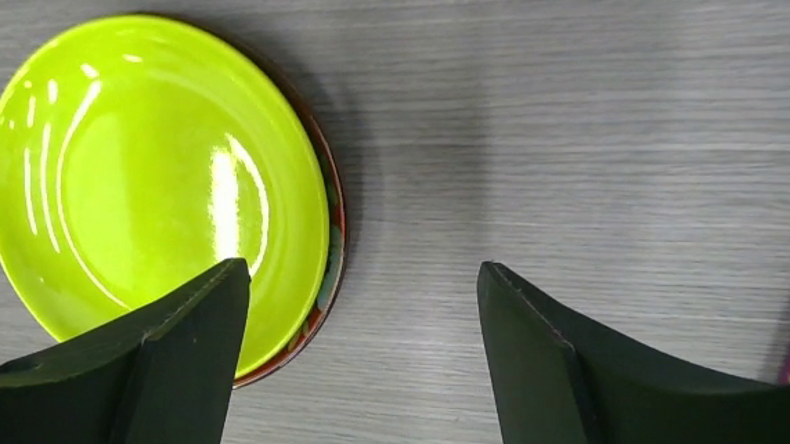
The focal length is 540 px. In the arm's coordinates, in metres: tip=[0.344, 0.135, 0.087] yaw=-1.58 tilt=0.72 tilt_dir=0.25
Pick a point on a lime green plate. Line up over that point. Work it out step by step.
Lime green plate: at (148, 159)
Going straight down, the gripper lands at: (401, 221)
Offset right in the image ≈ -0.103 m
Offset up in the image ≈ 0.023 m
Image right, in the arm's axes = (cos(yaw), sin(yaw)) = (cos(-1.58), sin(-1.58)) = (-0.009, -1.000)
Image up, in the arm's axes = (-sin(yaw), cos(yaw)) = (1.000, -0.009)
Move = offset right × image right + offset up × image up = -0.103 × (-0.009, -1.000) + 0.023 × (1.000, -0.009) = (0.024, 0.103) m
Goal = tip + move = (0.344, 0.135) + (0.024, 0.103) = (0.368, 0.238) m
Distance to move = √(0.024² + 0.103²) = 0.106 m
Already lined up (within 0.02 m)? 0.106 ≥ 0.02, so no
